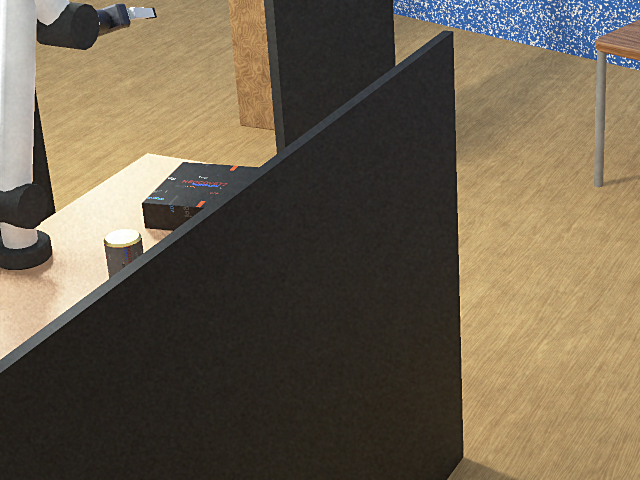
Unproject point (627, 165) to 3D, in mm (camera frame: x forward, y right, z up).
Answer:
(4381, 961, 233)

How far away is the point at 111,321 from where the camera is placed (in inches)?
70.57

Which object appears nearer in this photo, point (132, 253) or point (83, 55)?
point (132, 253)

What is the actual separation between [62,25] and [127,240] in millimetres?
430

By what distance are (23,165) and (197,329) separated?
75.3 centimetres

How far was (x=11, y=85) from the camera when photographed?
8.338 ft

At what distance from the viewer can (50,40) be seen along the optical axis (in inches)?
101.55

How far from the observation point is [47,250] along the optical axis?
2.64m

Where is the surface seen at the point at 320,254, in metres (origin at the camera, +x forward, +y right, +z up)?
(2.285, 0.001, -0.024)

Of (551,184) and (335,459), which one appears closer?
(335,459)

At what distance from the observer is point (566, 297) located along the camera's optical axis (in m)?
3.65

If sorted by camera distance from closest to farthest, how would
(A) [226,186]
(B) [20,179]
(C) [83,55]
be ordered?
(B) [20,179], (A) [226,186], (C) [83,55]

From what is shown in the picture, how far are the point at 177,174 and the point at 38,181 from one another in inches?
21.85

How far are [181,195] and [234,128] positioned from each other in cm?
215.7

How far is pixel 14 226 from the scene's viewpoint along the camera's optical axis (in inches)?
102.62

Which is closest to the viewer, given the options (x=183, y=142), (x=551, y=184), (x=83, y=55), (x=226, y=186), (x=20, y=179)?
(x=20, y=179)

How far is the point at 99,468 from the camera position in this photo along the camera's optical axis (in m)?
1.82

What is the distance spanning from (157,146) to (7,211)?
2.22 meters

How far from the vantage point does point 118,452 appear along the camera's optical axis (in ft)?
6.08

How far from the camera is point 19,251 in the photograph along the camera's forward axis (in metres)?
2.62

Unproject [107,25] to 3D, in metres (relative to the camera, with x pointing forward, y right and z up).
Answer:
(2.697, -0.409, 0.413)

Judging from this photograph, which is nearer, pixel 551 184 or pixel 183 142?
pixel 551 184

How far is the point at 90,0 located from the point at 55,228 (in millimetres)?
3847
